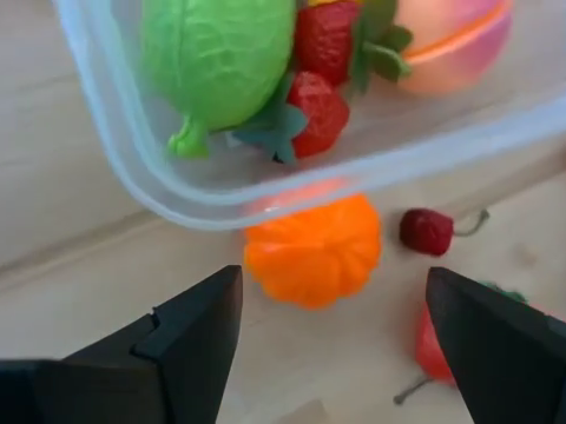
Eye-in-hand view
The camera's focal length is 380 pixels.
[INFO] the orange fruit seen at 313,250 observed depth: 0.127 m.
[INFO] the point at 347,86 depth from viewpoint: 0.146 m.
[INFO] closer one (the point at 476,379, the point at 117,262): The point at 476,379.
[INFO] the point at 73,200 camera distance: 0.150 m.
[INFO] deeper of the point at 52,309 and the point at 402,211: The point at 402,211.
